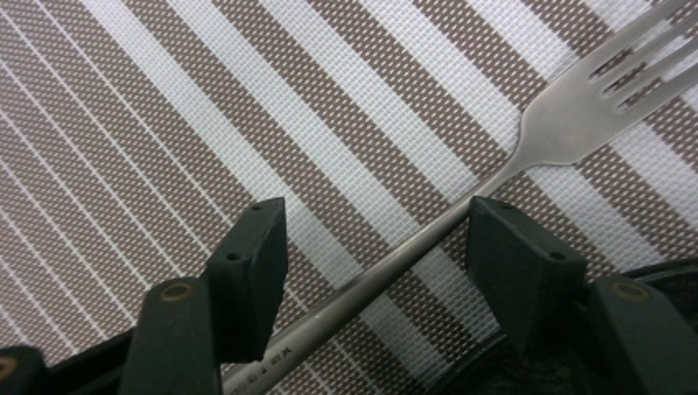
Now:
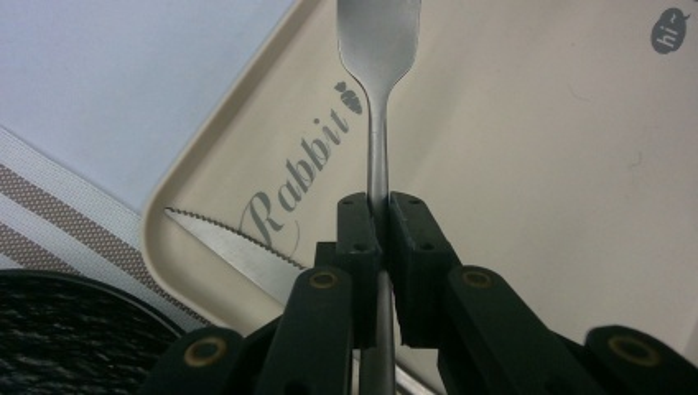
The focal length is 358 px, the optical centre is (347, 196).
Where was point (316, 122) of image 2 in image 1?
out of view
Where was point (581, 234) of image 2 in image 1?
out of view
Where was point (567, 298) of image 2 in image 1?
out of view
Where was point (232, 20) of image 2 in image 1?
out of view
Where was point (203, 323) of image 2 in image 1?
out of view
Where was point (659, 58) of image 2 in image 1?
out of view
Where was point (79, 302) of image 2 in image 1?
out of view
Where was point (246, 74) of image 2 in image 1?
out of view
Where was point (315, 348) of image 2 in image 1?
on the gripper
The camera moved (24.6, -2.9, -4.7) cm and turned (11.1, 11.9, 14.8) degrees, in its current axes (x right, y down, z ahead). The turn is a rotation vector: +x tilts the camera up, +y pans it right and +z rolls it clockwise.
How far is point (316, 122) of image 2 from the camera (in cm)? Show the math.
In image 1: out of view, so can't triangulate
Estimated depth: about 18.5 cm
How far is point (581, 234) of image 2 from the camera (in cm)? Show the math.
In image 1: out of view, so can't triangulate
Estimated depth: about 18.4 cm
